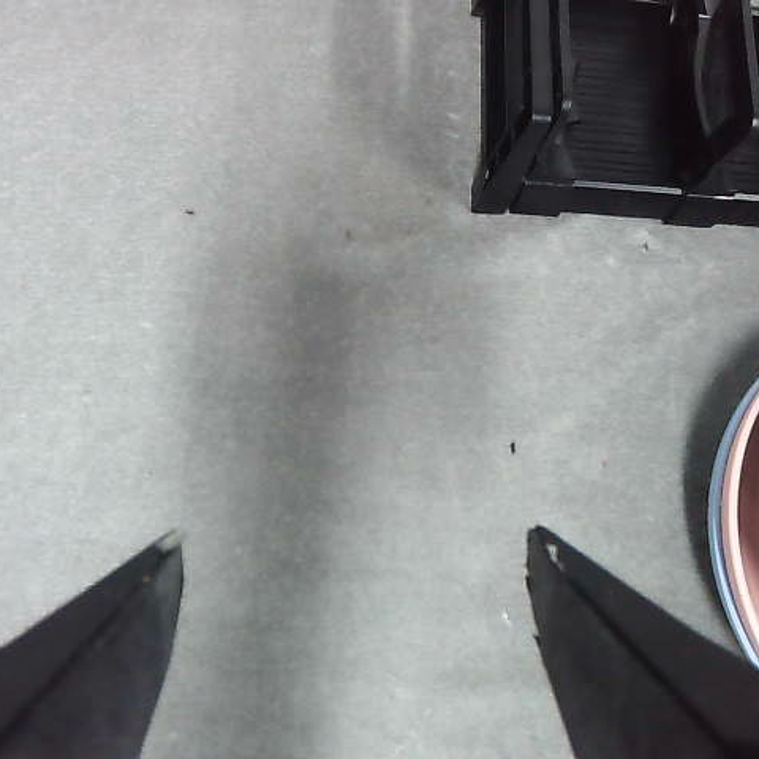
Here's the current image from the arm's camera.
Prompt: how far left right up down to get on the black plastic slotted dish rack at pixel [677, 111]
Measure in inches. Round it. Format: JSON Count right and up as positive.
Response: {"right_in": 6, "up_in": 3}

